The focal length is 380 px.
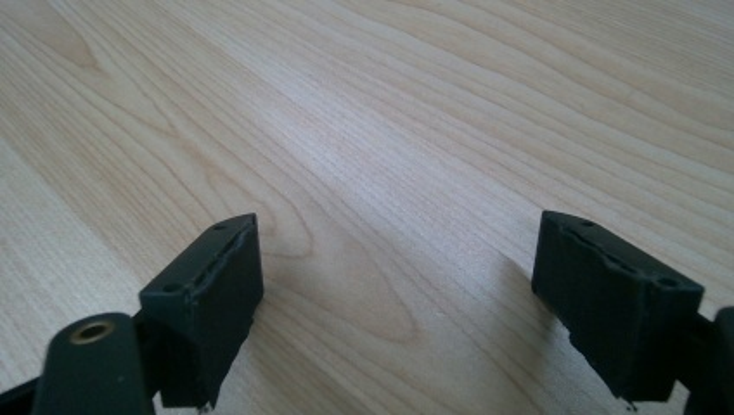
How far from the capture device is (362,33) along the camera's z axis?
0.514 feet

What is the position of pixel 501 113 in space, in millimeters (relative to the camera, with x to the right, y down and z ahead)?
(49, -34, 136)

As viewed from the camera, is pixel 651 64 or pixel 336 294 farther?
pixel 651 64

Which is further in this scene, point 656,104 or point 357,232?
point 656,104

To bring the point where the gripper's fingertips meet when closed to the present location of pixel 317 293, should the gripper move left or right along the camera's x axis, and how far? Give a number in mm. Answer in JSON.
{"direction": "left", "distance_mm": 22}

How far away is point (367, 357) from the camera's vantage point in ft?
0.31

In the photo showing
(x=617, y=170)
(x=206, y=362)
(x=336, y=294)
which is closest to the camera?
(x=206, y=362)

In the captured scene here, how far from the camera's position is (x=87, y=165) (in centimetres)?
12.4

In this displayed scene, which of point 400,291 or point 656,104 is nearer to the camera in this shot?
point 400,291

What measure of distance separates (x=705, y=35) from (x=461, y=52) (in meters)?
0.10

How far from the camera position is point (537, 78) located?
144 millimetres

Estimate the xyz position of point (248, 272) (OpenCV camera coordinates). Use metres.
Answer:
(-0.025, 0.014, 0.081)

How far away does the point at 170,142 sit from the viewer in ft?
0.42

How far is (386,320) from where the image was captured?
3.93 inches

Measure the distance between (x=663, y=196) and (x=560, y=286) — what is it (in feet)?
0.23

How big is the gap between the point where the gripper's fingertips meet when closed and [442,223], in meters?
0.01

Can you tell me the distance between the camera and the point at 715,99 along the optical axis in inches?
5.46

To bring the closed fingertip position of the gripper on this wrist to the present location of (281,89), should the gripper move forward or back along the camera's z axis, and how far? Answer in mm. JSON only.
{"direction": "forward", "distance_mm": 29}

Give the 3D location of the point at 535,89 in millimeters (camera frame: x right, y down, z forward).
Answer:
(64, -45, 142)

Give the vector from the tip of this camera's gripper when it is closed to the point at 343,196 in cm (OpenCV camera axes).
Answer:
(-1.6, -1.0, 0.6)

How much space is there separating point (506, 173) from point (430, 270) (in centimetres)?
4.3

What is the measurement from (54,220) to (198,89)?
64mm

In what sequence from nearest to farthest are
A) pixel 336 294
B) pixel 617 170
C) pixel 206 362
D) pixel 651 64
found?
1. pixel 206 362
2. pixel 336 294
3. pixel 617 170
4. pixel 651 64

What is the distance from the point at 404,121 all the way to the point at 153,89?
3.75 inches

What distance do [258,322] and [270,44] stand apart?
11.2cm

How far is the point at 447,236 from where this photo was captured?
0.11 metres

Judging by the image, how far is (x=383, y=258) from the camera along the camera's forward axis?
10.8cm
